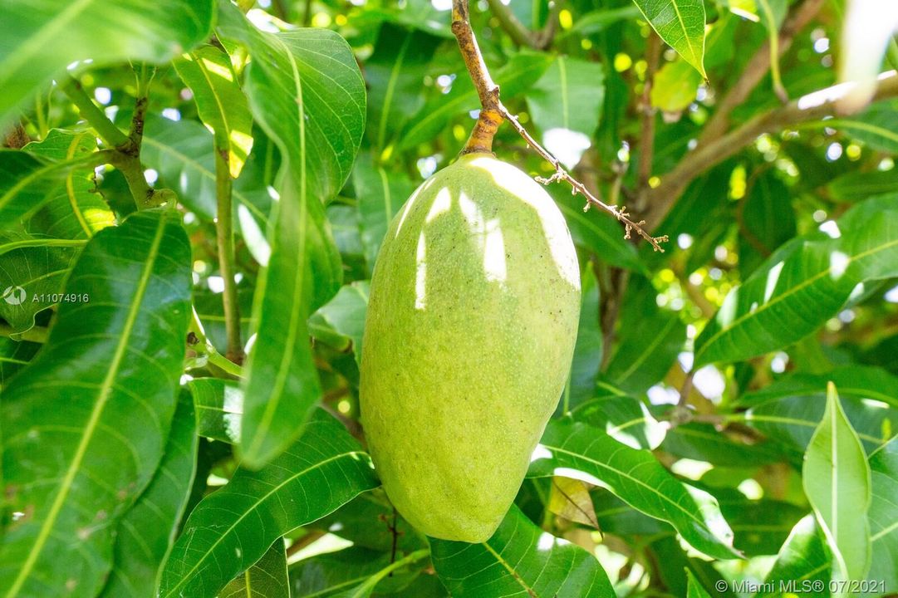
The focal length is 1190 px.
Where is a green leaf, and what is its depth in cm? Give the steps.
Location: (632, 482)
Edges: (544, 433), (738, 555)
Size in the image = √((738 - 544)² + (555 - 433)²) = 229 px
Actual size ≈ 9.2 cm
Depth = focal length · actual size / size in the image = 1190 · 9.2 / 229 = 47.8 cm
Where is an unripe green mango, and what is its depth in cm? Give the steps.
Location: (466, 345)
Edges: (439, 536), (493, 156)
Size in the image = √((493 - 439)² + (536 - 156)²) = 384 px
Actual size ≈ 13.3 cm
Depth = focal length · actual size / size in the image = 1190 · 13.3 / 384 = 41.2 cm
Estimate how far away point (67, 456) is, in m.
0.365
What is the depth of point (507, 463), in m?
0.417
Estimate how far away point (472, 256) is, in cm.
41.2
